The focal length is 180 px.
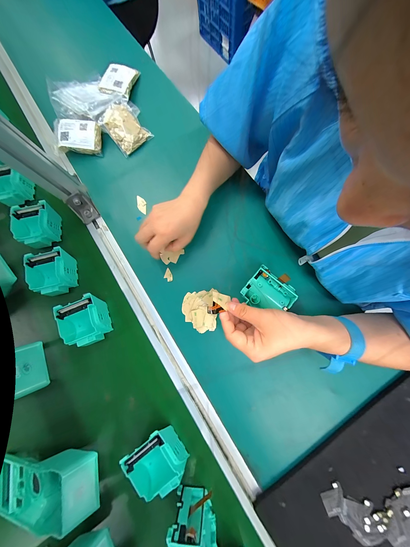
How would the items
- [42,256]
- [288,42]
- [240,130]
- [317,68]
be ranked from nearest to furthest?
[317,68] → [288,42] → [240,130] → [42,256]

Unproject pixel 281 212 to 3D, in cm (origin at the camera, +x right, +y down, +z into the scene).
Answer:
(11.8, -9.4, 27.8)

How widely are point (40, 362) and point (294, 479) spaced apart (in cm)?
45.0

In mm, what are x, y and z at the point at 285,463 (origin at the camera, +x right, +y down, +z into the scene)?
(124, 293, 279)

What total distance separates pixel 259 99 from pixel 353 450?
0.50 m

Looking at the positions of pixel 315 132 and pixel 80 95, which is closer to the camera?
pixel 315 132

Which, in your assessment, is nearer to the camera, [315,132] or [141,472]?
[315,132]

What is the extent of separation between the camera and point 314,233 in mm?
235

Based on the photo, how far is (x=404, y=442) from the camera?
10.41 inches

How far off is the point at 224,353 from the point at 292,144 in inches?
12.41

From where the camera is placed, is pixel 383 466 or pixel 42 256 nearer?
pixel 383 466

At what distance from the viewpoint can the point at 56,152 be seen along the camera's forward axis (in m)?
0.41

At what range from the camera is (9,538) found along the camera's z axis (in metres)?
0.31

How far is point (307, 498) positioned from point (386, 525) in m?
0.10

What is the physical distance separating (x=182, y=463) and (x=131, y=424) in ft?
0.33

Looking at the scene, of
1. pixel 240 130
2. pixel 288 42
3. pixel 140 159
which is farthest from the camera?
pixel 140 159

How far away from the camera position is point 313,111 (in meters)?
0.18

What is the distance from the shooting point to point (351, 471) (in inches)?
10.33

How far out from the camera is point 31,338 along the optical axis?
35.7 cm

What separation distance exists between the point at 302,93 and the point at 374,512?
0.53 meters

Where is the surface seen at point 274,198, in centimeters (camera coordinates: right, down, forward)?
(10.8, -11.6, 28.0)

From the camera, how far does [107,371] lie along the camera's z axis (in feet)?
1.09

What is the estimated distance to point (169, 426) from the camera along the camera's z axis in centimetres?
30.1
